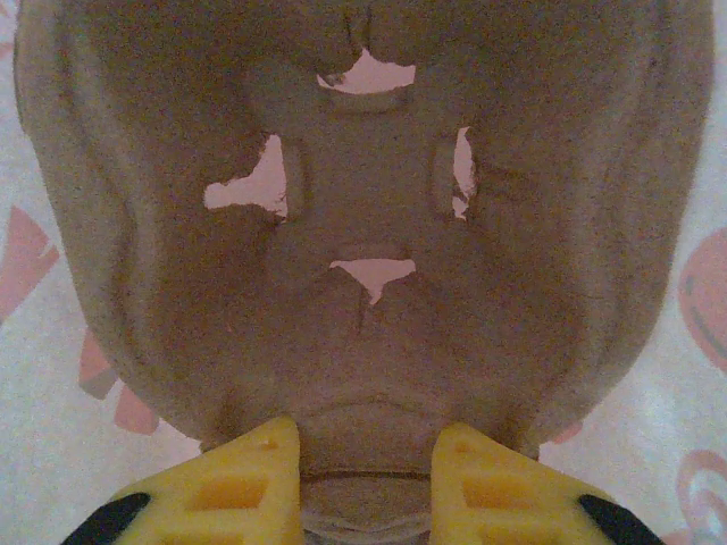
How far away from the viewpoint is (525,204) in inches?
3.51

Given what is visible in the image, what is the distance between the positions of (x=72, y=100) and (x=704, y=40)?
0.319 ft

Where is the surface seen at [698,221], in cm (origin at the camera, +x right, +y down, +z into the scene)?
(12.8, -2.1, 17.0)

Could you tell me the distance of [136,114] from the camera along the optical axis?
0.254 feet

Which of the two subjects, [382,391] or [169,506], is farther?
[382,391]

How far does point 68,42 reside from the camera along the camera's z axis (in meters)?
0.068

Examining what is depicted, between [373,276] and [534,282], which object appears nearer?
[534,282]

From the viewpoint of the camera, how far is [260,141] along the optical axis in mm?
108

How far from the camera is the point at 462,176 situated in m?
0.111

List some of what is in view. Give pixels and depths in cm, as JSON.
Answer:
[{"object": "brown pulp cup carrier", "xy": [364, 227], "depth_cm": 11.8}]

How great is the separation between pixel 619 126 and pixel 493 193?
0.107ft

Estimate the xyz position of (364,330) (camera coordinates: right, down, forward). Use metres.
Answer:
(0.000, 0.012, 0.102)

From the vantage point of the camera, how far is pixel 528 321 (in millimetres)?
92

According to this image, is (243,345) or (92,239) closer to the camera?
(92,239)

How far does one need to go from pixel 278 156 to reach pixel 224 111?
17 mm

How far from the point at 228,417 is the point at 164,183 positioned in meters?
0.049

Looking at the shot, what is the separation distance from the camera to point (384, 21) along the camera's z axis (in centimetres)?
8.9

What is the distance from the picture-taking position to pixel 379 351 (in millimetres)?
97
